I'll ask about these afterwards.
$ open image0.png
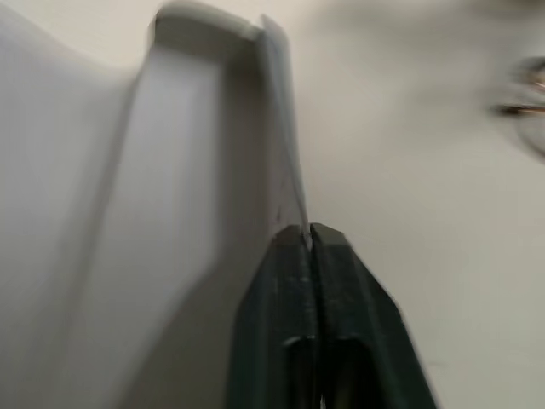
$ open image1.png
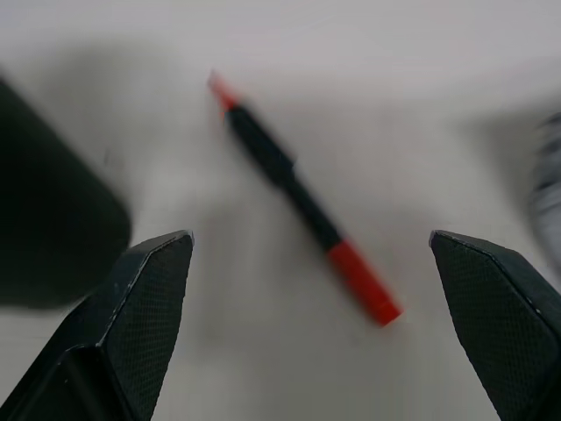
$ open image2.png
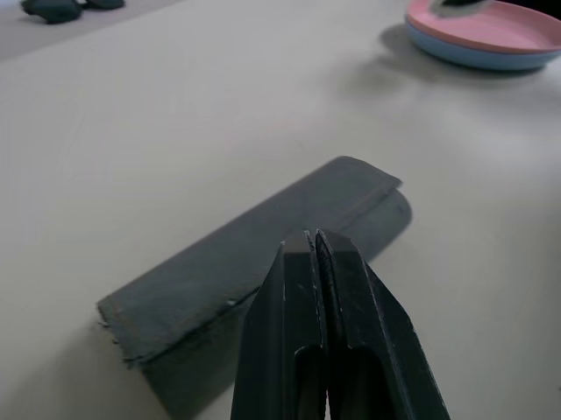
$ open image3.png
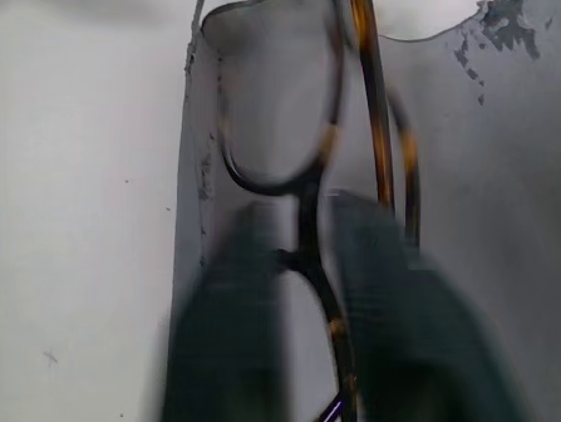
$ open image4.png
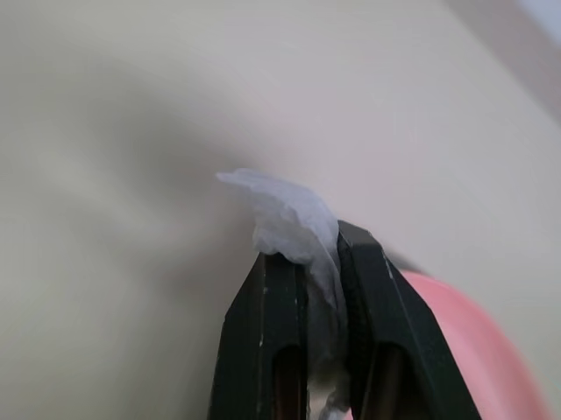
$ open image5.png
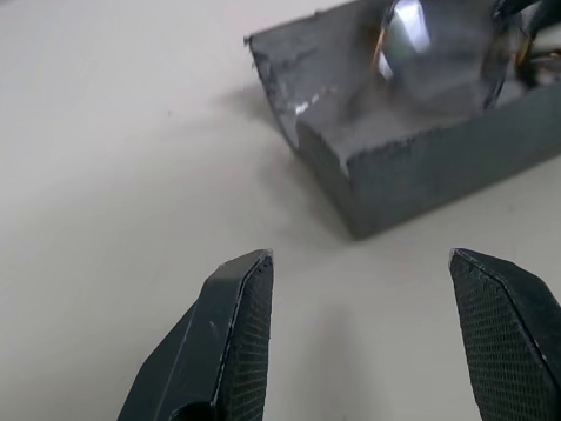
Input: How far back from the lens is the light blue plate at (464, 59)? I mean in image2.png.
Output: Approximately 37.4 centimetres.
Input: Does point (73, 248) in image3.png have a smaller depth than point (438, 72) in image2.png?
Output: Yep.
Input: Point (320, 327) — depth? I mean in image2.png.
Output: Approximately 6.1 centimetres.
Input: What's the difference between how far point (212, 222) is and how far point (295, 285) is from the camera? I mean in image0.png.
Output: Approximately 4.9 centimetres.
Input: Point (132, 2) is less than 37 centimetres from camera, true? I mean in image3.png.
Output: Yep.
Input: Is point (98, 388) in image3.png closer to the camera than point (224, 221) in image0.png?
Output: Nope.
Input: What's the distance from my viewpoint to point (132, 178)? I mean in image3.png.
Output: Approximately 16.3 centimetres.
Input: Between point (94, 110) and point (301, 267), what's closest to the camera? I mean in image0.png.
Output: Point (301, 267).
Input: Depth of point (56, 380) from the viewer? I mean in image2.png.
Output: Approximately 14.4 centimetres.
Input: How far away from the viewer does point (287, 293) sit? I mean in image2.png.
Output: Approximately 6.6 centimetres.
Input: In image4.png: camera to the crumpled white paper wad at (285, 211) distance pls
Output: Approximately 7.5 centimetres.
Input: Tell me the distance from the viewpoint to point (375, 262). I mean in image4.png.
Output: Approximately 6.7 centimetres.
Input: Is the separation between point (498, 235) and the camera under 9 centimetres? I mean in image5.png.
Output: Nope.
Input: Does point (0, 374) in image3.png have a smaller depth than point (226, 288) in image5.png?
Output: Nope.
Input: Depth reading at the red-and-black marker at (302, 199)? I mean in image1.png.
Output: Approximately 14.4 centimetres.
